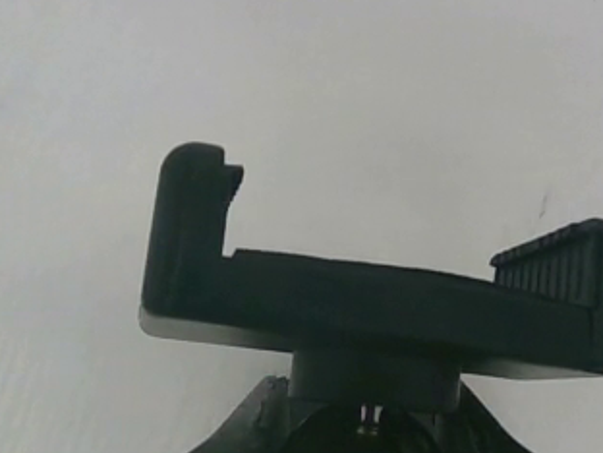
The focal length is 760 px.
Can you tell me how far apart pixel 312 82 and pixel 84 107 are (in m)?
0.10

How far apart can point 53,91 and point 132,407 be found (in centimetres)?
13.6

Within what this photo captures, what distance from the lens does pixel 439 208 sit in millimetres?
308

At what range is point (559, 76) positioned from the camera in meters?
0.33

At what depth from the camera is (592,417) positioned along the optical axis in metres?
0.28

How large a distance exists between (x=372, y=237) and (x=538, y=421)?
98mm

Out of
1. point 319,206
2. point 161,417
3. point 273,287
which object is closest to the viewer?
point 273,287

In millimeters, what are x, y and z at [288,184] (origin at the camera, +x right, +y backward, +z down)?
(-5, -314, -16)

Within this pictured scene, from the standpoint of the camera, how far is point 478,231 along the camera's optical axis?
0.30 m

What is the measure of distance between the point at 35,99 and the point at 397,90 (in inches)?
5.91

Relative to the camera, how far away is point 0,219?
1.028 ft

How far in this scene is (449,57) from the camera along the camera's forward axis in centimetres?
32.9

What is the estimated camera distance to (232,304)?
0.338ft

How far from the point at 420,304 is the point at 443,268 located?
197 millimetres

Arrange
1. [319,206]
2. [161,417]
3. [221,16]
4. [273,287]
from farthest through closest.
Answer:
[221,16], [319,206], [161,417], [273,287]

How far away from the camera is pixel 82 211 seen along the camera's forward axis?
0.31 metres

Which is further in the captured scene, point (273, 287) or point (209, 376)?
point (209, 376)

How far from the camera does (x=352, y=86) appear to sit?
32.6 cm

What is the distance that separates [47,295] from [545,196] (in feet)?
0.67

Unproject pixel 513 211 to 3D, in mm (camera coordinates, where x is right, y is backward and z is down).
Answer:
(87, -306, -6)

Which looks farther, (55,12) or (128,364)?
(55,12)

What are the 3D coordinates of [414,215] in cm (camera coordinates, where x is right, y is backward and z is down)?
(4.6, -30.7, -0.4)

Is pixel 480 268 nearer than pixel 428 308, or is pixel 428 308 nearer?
pixel 428 308
